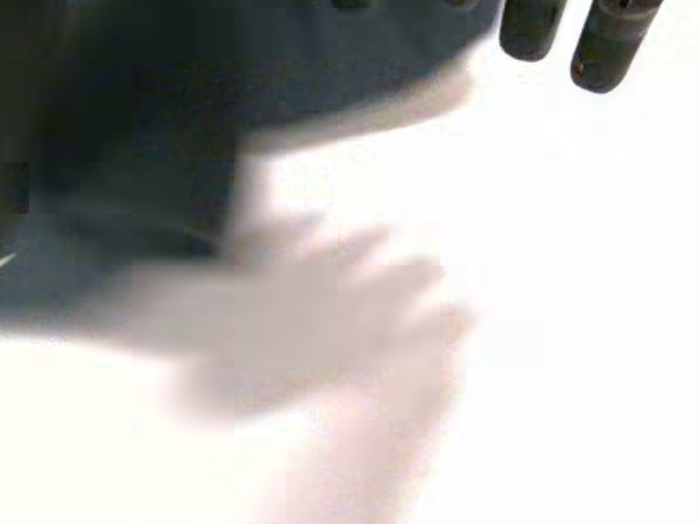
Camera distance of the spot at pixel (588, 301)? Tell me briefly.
Close to 0.268 m.
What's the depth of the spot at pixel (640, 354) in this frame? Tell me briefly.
Roughly 0.258 m.
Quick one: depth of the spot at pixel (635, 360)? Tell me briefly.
0.255 m.
